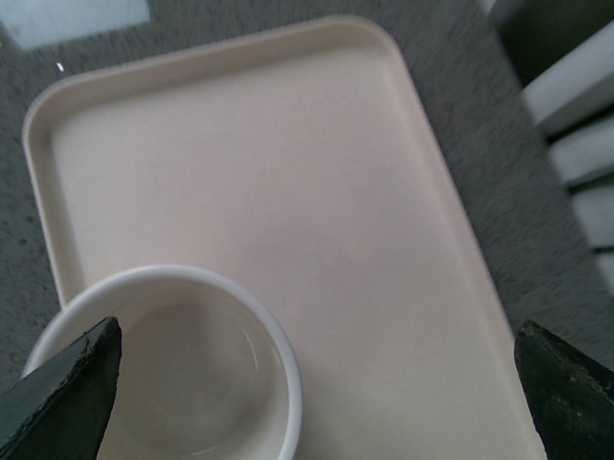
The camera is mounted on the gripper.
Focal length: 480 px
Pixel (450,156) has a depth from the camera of 11.6 in.
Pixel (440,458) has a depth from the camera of 10.0 in.
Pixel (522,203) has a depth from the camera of 11.7 in.
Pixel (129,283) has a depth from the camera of 6.4 in.
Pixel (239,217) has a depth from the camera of 10.4 in.
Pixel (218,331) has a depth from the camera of 9.7 in.
